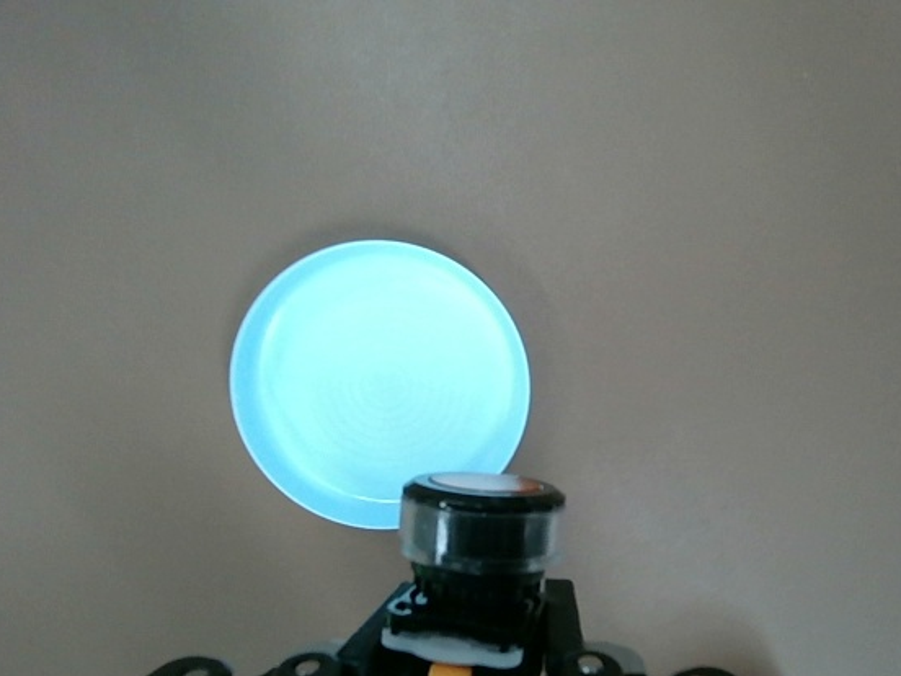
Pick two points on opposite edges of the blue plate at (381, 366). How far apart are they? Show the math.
True size ≈ 18.5 cm
Opposite edges: (247, 447), (505, 310)
Size in the image = sqrt((505 - 247)^2 + (447 - 310)^2) = 292 px
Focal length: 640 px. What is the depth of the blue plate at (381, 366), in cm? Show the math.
Distance from the camera = focal length * true size / size in the image = 640 * 18.5 / 292 = 40.5 cm
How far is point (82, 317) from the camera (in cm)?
38.9
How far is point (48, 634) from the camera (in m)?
0.429
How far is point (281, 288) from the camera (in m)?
0.385
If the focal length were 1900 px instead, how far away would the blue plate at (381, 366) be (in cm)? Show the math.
Distance from the camera = focal length * true size / size in the image = 1900 * 18.5 / 292 = 120.4 cm
